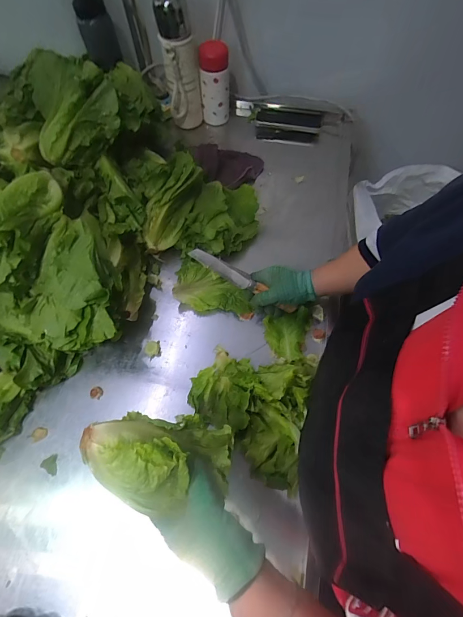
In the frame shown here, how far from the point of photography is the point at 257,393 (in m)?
0.472

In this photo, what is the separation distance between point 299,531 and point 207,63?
89.1cm

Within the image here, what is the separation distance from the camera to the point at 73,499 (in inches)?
18.95

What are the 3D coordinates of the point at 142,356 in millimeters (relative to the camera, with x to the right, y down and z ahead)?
(-155, 84, 567)

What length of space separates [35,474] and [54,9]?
1098mm

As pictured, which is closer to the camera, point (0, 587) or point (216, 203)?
point (0, 587)

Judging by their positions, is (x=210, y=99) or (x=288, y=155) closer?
(x=210, y=99)

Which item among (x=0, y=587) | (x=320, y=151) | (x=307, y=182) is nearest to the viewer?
(x=0, y=587)

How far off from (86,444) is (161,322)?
300mm

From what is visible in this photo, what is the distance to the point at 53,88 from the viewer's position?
537 mm

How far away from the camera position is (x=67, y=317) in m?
0.463

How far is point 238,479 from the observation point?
0.472 m

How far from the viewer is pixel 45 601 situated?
16.90 inches

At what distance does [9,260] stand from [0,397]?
0.706 ft

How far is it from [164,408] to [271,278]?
0.280 metres

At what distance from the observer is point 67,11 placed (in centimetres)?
83.1

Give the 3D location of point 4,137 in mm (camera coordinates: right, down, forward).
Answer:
(-372, -280, 534)

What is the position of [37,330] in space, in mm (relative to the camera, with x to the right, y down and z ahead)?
(-286, 33, 480)

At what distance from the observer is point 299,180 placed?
739mm

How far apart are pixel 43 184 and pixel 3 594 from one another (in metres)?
0.563

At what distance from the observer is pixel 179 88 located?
73.0 cm

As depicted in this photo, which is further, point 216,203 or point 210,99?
point 210,99

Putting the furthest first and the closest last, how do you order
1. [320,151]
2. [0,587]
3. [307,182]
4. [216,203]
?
[320,151] → [307,182] → [216,203] → [0,587]
